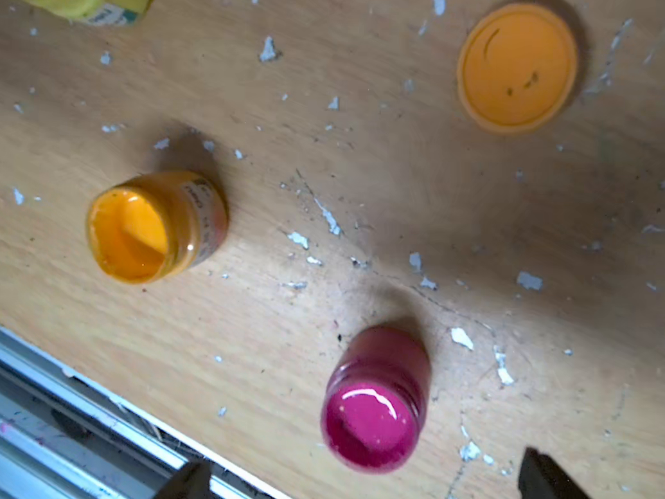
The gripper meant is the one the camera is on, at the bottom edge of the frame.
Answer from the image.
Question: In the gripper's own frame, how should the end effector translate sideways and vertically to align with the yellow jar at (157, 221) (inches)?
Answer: left 2.5 and up 1.2

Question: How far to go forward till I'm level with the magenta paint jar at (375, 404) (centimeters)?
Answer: 3.3

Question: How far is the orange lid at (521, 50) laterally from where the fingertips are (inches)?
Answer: right 1.8

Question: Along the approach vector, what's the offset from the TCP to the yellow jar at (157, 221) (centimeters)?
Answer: 6.0

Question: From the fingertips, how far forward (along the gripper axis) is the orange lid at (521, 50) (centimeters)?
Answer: 6.5

